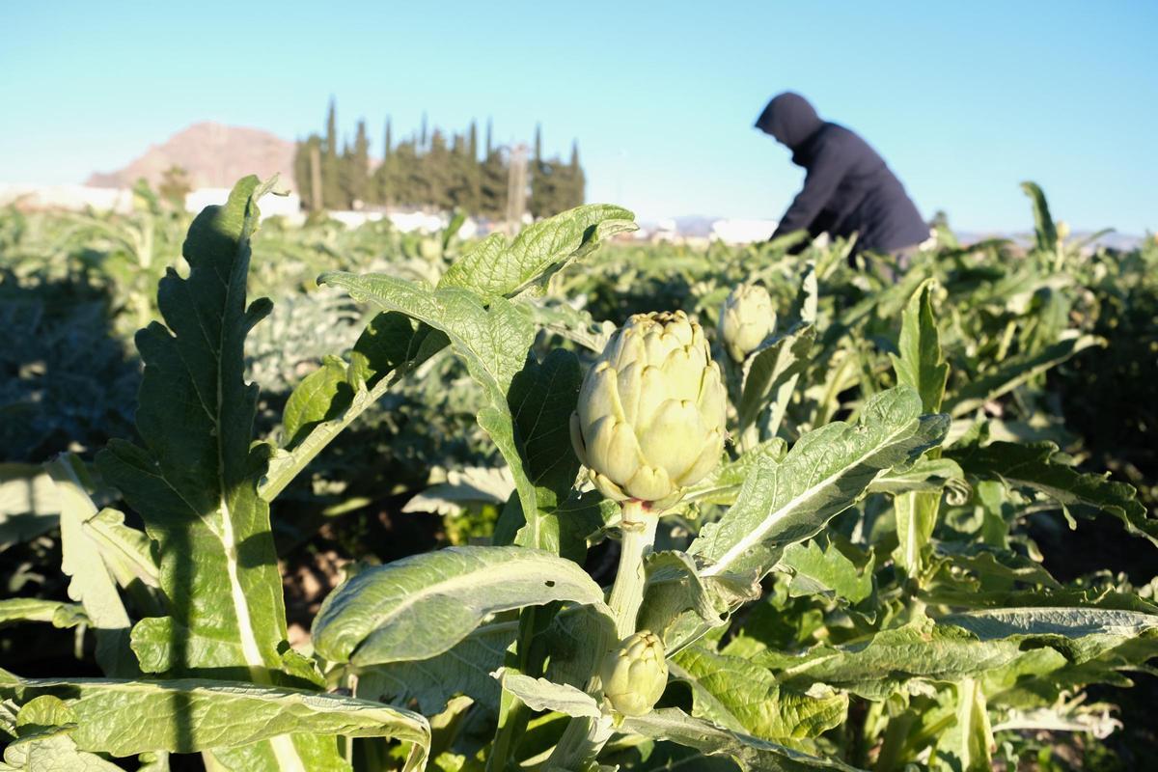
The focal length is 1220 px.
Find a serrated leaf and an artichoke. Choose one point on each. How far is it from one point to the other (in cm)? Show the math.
Serrated leaf: at (440, 599), depth ≈ 65.7 cm
Artichoke: at (649, 411), depth ≈ 66.1 cm
Gap across the image ≈ 15.2 cm
Depth gap = 66.1 − 65.7 = 0.4 cm
Straight-line distance = √(gap across the image² + depth gap²) = √(15.2² + 0.4²) = 15.2 cm
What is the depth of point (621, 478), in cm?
66.2
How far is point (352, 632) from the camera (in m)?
0.654
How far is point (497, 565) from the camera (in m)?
0.662
